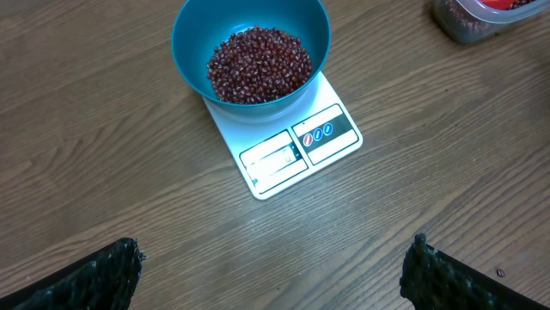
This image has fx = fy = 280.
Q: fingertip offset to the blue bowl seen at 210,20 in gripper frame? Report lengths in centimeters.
left 7.8 / up 7.1 / forward 30.2

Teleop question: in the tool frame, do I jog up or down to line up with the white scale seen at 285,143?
down

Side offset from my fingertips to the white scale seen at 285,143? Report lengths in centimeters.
right 1.2

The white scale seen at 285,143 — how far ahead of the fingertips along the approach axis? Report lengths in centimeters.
24.5

